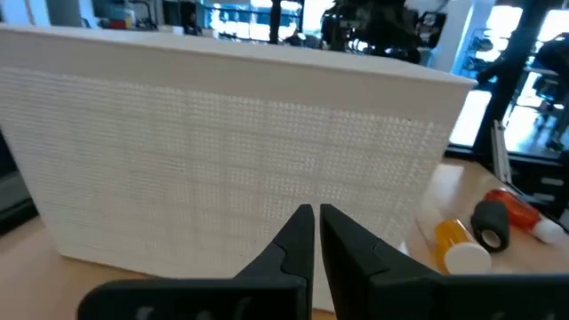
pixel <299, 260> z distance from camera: 6.4 cm
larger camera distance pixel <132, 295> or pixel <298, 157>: pixel <298, 157>
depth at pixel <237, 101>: 18.9 cm
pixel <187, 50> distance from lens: 17.8 cm
